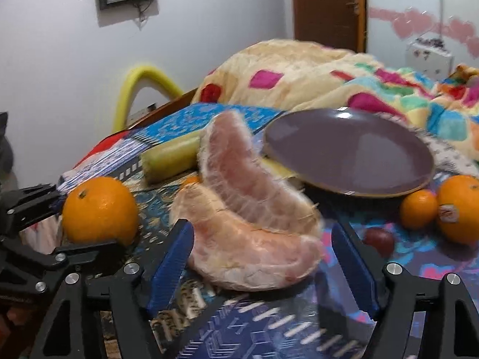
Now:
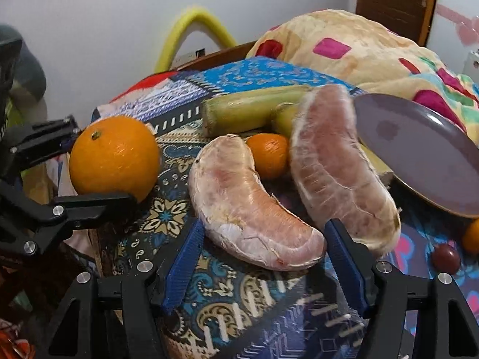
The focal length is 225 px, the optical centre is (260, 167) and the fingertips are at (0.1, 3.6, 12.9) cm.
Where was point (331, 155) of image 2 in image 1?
[239, 178]
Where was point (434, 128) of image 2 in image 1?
[348, 124]
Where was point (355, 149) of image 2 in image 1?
[258, 167]
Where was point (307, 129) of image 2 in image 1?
[212, 159]
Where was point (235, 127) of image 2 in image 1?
[170, 171]
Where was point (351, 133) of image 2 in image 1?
[250, 153]
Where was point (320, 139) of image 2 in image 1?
[225, 165]
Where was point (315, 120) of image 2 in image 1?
[217, 149]
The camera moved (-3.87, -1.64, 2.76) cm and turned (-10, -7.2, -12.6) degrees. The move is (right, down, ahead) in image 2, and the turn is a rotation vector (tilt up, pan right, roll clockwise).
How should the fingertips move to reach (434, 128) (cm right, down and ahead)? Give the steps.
Match in image 1: (348, 124)
Lens distortion: too large to triangulate
Estimated depth ≈ 22.3 cm
Right of the camera ≈ 22.4 cm
Down from the camera ≈ -5.0 cm
From the fingertips = (right, down, depth) - fingertips = (22.4, -5.0, 22.3) - (0.1, 3.6, 12.9) = (22.3, -8.6, 9.4) cm
Between the fingers? no
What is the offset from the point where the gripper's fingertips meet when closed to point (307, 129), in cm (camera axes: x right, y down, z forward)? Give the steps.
Match in image 1: (212, 159)
Lens distortion: small
Corrected for the turn = (212, 159) rotated by (10, 7.2, 12.6) degrees = (247, 112)
Shift in x = 247 - 307 = -60 px
Pixels from centre = 247 - 260 = -13 px
Depth = (focal length * move right - pixels from centre * move ahead) / shift = (225 * (-3.87) - (-13) * 2.76) / (-60) = (-870.75 - (-35.88)) / (-60) = -834.87 / (-60) = 13.9 cm
Right of the camera = (x - centre x) * depth / focal length = (307 - 260) * 13.9 / 225 = 2.9 cm
Down from the camera = (y - centre y) * depth / focal length = (129 - 167) * 13.9 / 225 = -2.3 cm
From the fingertips = (right, down, depth) - fingertips = (2.9, -2.3, 13.9) - (0.1, 3.6, 12.9) = (2.8, -5.9, 1.0) cm
Between the fingers? no
